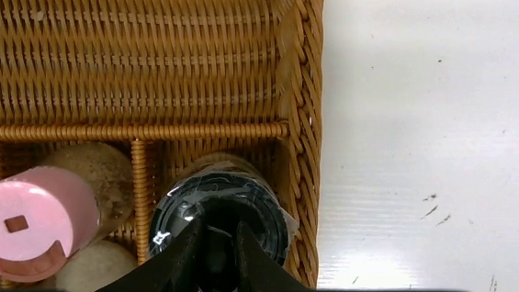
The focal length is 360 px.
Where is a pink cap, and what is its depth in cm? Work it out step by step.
Pixel: (29, 220)
Edges: (14, 177), (53, 274)
Apparent size = sqrt((53 - 14)**2 + (274 - 177)**2) = 105 px
Real size ~ 4.5 cm
Depth = focal length * real size / apparent size = 360 * 4.5 / 105 = 15.4 cm
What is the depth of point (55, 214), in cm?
15.3
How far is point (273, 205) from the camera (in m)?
0.17
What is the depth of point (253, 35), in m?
0.24
